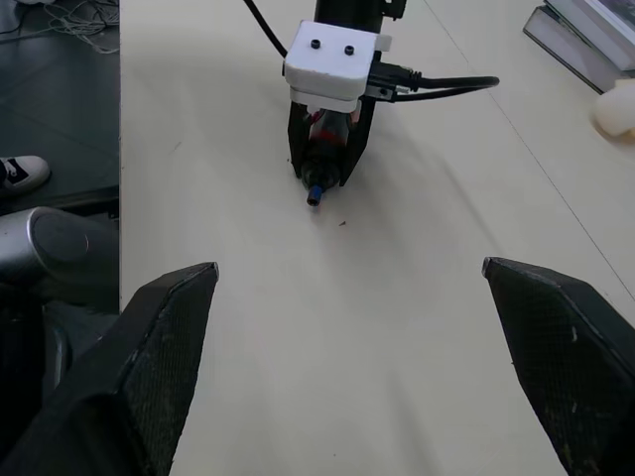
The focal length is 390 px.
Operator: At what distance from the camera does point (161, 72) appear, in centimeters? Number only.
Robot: 34.3
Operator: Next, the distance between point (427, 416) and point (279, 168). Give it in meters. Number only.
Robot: 0.206
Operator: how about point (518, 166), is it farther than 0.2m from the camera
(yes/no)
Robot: Yes
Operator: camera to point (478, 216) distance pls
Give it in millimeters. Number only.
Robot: 332
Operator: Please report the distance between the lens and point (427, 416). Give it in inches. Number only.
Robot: 9.2
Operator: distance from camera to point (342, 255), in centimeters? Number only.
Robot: 28.6
